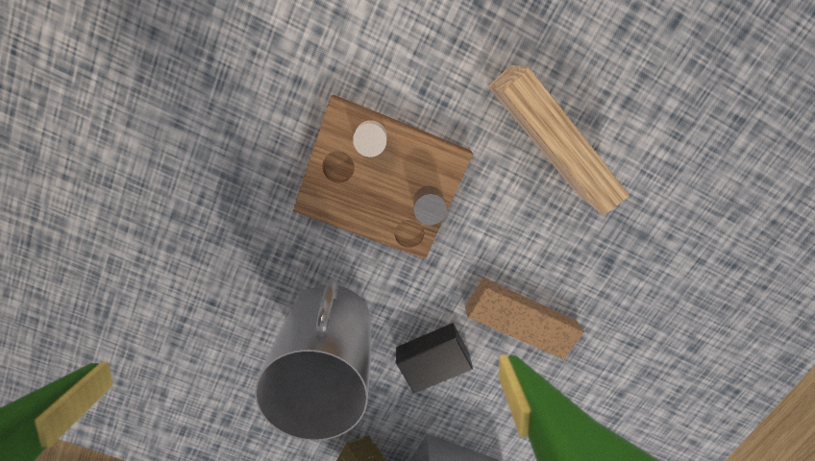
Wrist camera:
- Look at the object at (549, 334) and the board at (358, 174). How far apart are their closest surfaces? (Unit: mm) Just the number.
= 69
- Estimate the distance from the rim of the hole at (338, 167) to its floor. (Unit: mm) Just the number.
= 11
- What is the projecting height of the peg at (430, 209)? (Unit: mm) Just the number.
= 27
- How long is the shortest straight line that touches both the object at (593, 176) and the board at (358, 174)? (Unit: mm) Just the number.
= 49
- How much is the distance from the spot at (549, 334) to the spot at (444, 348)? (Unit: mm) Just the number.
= 112
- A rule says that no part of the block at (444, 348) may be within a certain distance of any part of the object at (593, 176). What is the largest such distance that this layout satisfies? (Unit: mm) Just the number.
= 186
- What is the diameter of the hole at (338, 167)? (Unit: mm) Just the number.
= 29
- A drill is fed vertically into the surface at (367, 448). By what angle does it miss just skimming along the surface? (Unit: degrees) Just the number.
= 0
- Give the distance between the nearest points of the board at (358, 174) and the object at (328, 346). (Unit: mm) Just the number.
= 47
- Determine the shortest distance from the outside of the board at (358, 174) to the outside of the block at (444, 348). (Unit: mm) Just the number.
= 90
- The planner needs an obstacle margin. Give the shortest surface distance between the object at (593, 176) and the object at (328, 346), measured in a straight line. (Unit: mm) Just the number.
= 219
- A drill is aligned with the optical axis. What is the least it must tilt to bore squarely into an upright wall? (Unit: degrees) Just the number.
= 69
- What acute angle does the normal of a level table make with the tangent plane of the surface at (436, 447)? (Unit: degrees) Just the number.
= 0
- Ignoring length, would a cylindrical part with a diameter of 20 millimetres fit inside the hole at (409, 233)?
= Yes
